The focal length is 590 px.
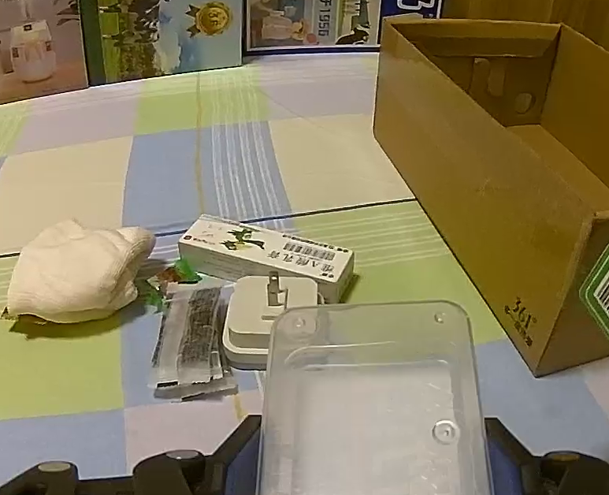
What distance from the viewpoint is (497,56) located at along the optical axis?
1.879 feet

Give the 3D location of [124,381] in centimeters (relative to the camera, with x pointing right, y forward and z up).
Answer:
(-11.7, 35.8, -8.4)

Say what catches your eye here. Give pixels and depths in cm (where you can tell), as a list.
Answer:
- dark sachet (190, 343): 35.4 cm
- clear plastic case (375, 441)
- white charger (265, 323)

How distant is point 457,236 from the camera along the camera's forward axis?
44.7 centimetres

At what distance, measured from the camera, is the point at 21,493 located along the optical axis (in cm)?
8.4

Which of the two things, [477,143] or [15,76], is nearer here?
[477,143]

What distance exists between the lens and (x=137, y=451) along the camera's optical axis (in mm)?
317

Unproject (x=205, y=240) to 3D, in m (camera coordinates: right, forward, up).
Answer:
(-0.074, 0.433, 0.005)

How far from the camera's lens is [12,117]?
0.649m

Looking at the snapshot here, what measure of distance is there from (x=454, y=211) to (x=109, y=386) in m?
0.282

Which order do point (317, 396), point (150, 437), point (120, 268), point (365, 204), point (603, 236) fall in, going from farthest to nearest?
point (365, 204), point (120, 268), point (150, 437), point (603, 236), point (317, 396)

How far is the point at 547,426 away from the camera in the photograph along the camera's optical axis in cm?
32.8

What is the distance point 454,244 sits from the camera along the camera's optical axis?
45.4 cm

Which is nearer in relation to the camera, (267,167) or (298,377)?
(298,377)

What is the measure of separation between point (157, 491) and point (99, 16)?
69.0 cm

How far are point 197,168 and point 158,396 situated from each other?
266mm

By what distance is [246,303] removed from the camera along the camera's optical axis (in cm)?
37.6

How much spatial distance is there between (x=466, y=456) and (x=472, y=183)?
313 mm
